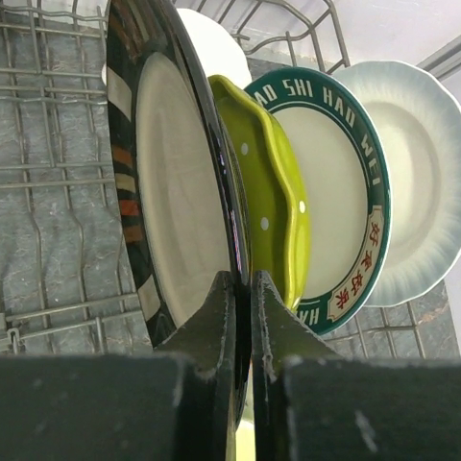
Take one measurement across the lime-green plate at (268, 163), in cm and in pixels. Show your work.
Physical size ≈ 11.7 cm
Edges: (247, 94), (296, 306)
Size in the image = sqrt((296 - 247)^2 + (306 - 94)^2) = 218 px
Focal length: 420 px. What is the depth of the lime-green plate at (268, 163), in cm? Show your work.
Distance = focal length * physical size / size in the image = 420 * 11.7 / 218 = 22.5 cm
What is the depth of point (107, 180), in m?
0.361
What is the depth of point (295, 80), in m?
0.294
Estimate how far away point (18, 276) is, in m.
0.315
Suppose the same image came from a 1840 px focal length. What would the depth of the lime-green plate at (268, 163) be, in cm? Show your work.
Distance = focal length * physical size / size in the image = 1840 * 11.7 / 218 = 98.8 cm
